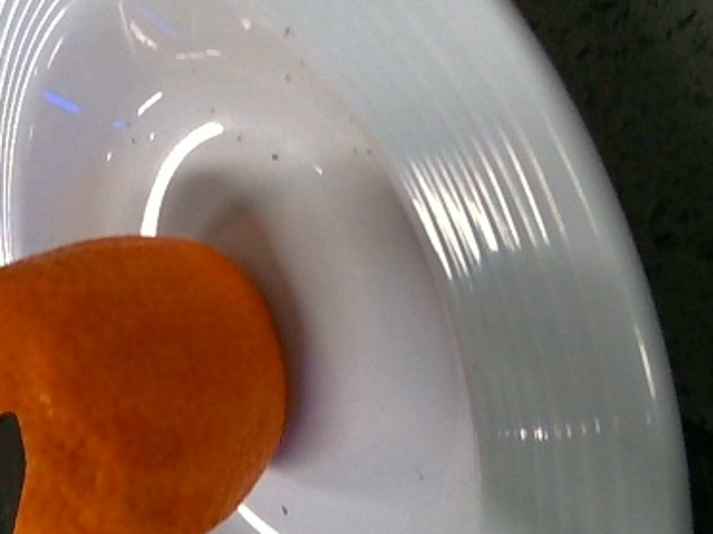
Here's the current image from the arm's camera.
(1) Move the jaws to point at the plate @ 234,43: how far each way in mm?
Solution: 13 millimeters left; 33 millimeters up.
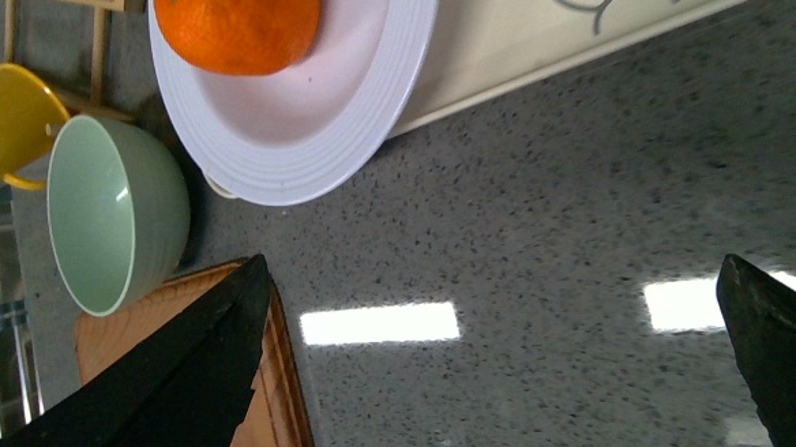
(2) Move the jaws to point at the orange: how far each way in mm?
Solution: 97 millimeters left; 5 millimeters up.
